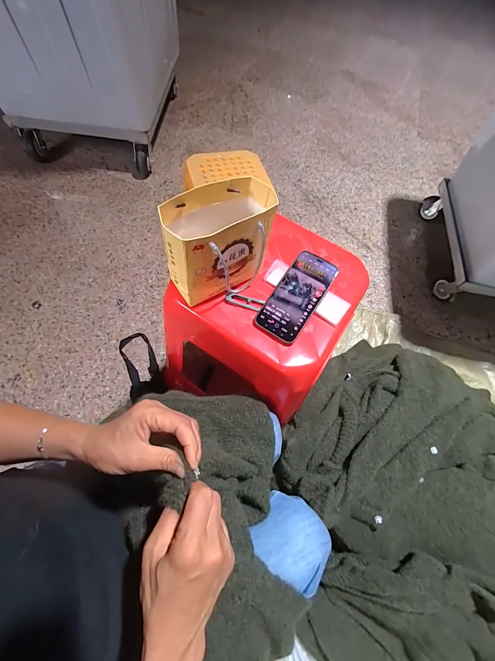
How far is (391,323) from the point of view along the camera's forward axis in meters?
1.045

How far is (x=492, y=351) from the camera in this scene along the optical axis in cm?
103.2

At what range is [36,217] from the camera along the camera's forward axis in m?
1.103

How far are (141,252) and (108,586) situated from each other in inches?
39.42

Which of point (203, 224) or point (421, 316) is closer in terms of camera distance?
point (203, 224)

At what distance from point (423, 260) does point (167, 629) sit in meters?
1.382

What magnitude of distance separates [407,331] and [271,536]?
87.1cm

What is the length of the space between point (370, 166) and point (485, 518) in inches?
58.84

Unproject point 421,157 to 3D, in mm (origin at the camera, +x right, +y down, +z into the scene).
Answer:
(912, -906, 1498)

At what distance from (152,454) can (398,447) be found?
56.1cm

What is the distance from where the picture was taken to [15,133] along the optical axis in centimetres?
119.6

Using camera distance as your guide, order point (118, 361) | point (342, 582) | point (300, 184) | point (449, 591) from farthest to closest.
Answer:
point (300, 184)
point (118, 361)
point (342, 582)
point (449, 591)

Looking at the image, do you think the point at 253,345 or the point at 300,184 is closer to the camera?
the point at 253,345

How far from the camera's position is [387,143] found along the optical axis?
151.6 cm

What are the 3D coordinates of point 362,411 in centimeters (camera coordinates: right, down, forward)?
(26.3, 18.5, 65.6)

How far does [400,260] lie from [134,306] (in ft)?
3.530

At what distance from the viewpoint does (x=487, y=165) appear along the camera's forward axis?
0.948 metres

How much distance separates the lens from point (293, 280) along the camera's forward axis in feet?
1.591

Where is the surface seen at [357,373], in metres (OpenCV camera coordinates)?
(0.288, 0.111, 0.746)

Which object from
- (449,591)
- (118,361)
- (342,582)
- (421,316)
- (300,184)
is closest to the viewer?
(449,591)

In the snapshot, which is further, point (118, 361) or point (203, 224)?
point (118, 361)

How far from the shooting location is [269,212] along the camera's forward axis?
39.7cm

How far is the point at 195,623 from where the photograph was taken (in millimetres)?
240
